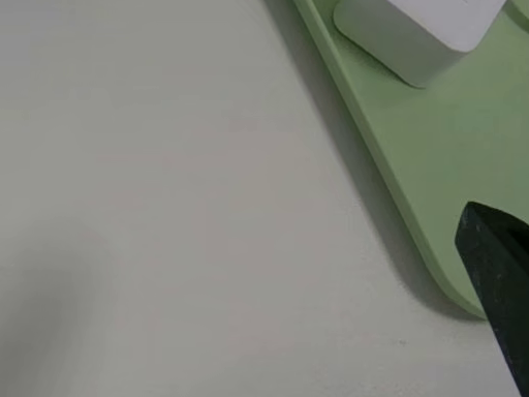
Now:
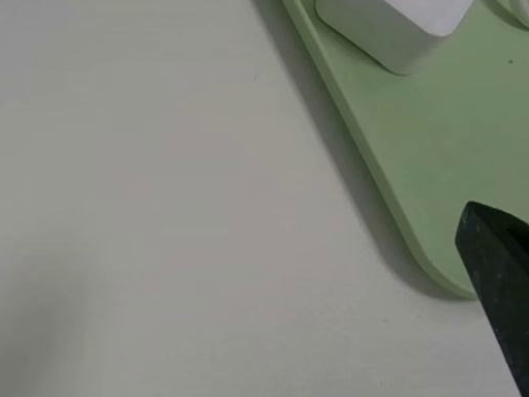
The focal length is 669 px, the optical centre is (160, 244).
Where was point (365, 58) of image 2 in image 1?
[383, 70]
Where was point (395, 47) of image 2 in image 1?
[415, 60]
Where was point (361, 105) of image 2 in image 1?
[378, 119]
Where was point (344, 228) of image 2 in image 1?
[361, 246]
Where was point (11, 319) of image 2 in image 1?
[23, 341]
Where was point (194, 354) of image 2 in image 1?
[208, 375]
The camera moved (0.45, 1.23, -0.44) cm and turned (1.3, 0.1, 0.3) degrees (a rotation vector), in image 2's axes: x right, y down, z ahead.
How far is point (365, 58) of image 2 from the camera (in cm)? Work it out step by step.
In image 1: (383, 70)
Lens distortion: small
Corrected for the turn = (383, 70) rotated by (-1.3, -0.1, -0.3) degrees = (380, 85)
Parallax in y = 85 - 58 = 27 px
Pixels from centre = 85 - 244 = -159 px
Depth = (focal length × move down - pixels from centre × move ahead) / parallax = (669 × 1.23 - (-159) × (-0.44)) / 27 = (822.87 - 69.96) / 27 = 752.91 / 27 = 27.9 cm
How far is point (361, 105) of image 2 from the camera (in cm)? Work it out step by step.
In image 1: (378, 119)
Lens distortion: small
Corrected for the turn = (378, 119) rotated by (-1.3, -0.1, -0.3) degrees = (375, 134)
Parallax in y = 134 - 105 = 29 px
Pixels from centre = 134 - 244 = -110 px
Depth = (focal length × move down - pixels from centre × move ahead) / parallax = (669 × 1.23 - (-110) × (-0.44)) / 29 = (822.87 - 48.4) / 29 = 774.47 / 29 = 26.7 cm
